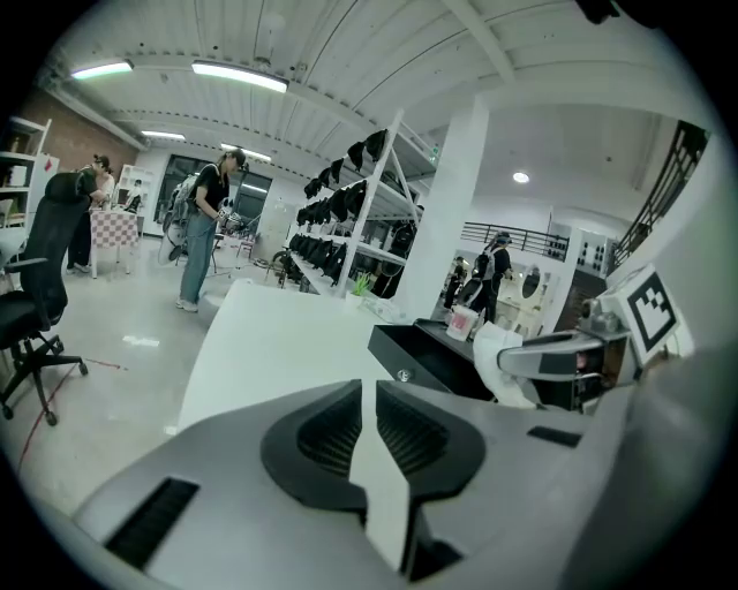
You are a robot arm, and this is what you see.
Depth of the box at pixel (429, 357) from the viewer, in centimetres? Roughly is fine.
37
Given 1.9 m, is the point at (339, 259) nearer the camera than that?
yes
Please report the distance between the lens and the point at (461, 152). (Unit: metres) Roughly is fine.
0.98
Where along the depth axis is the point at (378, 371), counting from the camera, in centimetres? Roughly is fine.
30
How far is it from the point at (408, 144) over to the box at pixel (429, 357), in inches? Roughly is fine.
57
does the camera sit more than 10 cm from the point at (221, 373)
yes
